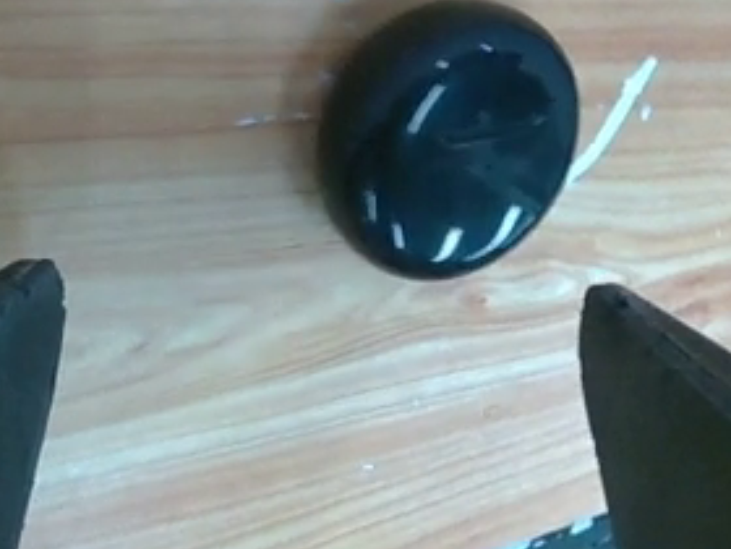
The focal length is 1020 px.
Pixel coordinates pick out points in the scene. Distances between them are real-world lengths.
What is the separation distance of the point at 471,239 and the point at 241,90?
4.6cm

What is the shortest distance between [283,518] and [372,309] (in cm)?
4.9

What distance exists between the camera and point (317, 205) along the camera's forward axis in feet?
0.59

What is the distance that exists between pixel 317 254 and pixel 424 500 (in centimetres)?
7.6

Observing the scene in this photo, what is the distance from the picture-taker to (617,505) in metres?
0.14

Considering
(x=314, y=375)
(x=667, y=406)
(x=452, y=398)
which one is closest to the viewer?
(x=667, y=406)

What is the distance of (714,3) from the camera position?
0.21 metres

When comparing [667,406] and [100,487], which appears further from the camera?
[100,487]

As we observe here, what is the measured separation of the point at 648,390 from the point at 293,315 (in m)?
0.08

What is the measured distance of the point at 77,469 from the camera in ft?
0.59

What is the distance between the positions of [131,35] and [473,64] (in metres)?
0.05

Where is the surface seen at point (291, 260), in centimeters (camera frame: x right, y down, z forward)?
(-1.3, -0.3, 18.2)

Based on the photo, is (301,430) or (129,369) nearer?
(129,369)

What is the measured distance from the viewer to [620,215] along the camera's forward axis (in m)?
0.23

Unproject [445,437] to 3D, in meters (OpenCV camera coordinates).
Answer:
(0.017, 0.035, 0.228)

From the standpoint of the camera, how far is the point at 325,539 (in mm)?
222

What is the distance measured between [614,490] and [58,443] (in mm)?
92

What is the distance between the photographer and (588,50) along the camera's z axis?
7.79 inches

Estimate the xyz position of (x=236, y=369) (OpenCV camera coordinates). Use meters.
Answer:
(-0.024, 0.017, 0.188)

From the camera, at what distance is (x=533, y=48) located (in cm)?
16.4

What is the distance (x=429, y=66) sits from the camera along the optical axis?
0.510 feet

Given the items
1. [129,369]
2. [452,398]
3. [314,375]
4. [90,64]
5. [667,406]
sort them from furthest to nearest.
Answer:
[452,398] > [314,375] > [129,369] > [90,64] > [667,406]
